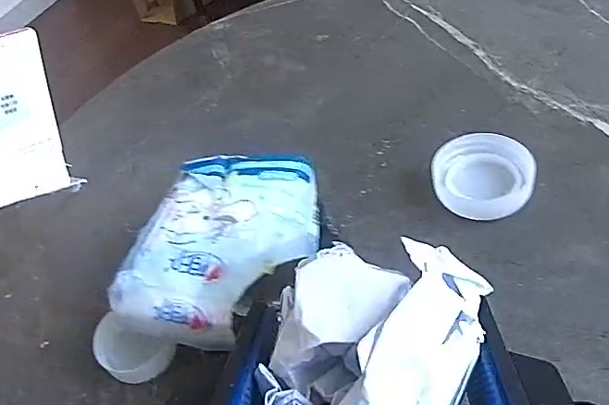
From the viewpoint of this photo, the round grey marble table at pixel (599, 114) is 25.0 cm away.
Measured across, the white lid comes to 4.2 cm.
Measured from the camera, the farther of the small white cup and the white lid is the white lid.
The z-distance from the camera to the blue-white packet is 16.9 cm.
